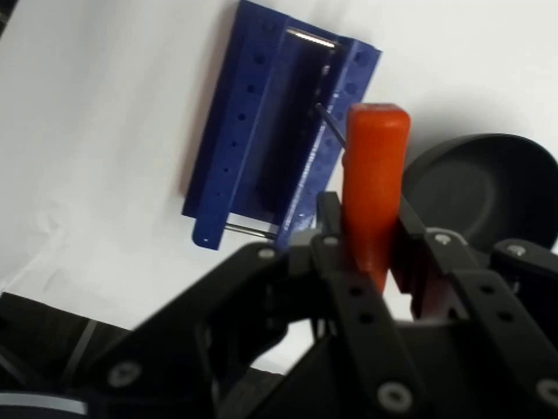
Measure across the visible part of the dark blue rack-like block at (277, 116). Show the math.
True size ≈ 16.8 cm
Opposite edges: (243, 214), (310, 25)
Size in pixels = √((310 − 243)² + (214 − 25)²) = 201 px
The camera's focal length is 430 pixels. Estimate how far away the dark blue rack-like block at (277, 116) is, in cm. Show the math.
Distance from the camera = focal length × true size / size in pixels = 430 × 16.8 / 201 = 35.9 cm
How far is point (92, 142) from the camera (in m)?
0.365
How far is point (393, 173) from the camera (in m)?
0.132
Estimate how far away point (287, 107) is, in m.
0.353
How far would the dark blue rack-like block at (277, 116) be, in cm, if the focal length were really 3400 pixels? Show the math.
Distance from the camera = focal length × true size / size in pixels = 3400 × 16.8 / 201 = 284.2 cm
